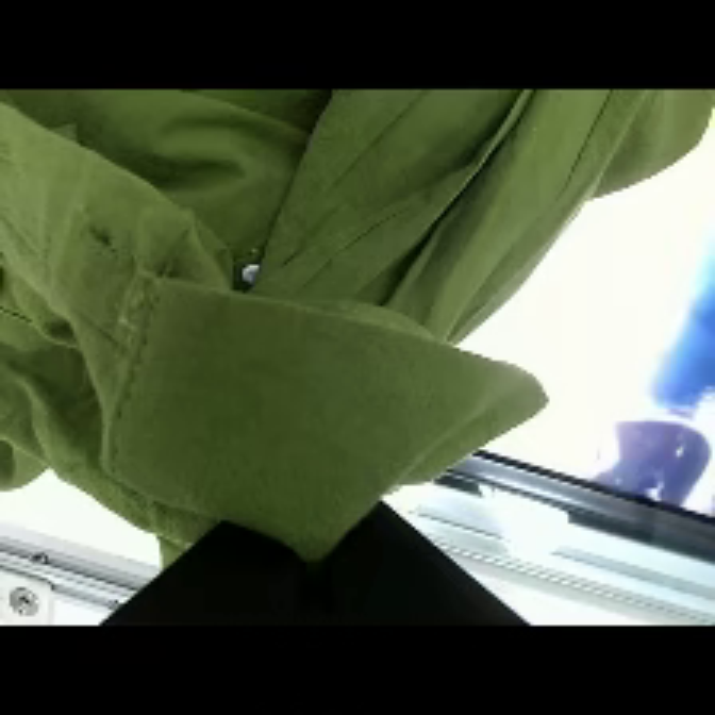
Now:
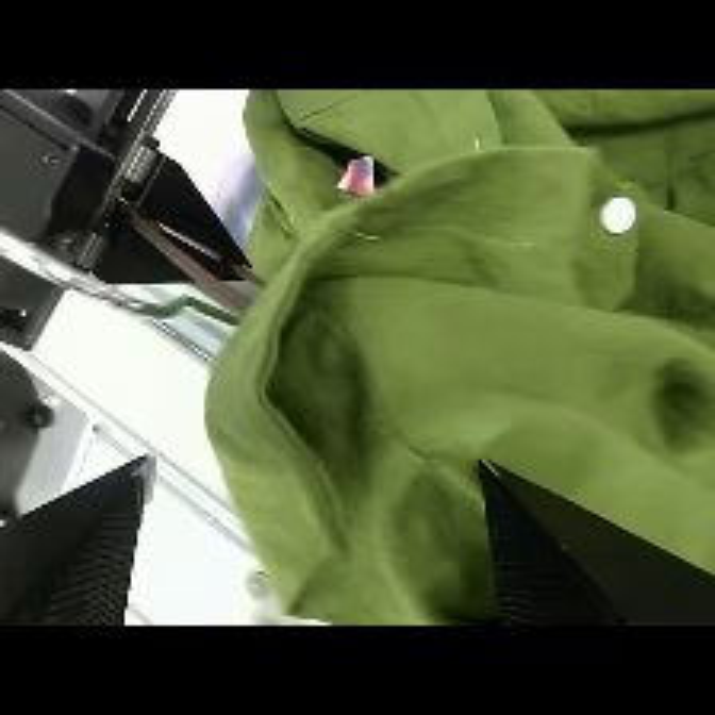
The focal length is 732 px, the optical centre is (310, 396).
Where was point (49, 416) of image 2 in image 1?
out of view
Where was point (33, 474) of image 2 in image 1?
out of view
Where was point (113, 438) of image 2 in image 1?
out of view
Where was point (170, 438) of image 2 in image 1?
out of view
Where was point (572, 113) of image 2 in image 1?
out of view
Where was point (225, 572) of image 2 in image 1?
out of view
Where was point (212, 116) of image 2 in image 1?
out of view
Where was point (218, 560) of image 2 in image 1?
out of view
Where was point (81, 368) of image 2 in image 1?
out of view
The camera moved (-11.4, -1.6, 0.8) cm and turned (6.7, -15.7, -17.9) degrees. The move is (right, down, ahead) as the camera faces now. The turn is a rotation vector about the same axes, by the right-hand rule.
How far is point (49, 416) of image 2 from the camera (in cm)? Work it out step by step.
Match in image 1: out of view, so can't triangulate
Depth by eye: about 59.9 cm
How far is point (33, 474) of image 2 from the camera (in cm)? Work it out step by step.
Match in image 1: out of view, so can't triangulate
Depth by eye: about 61.6 cm
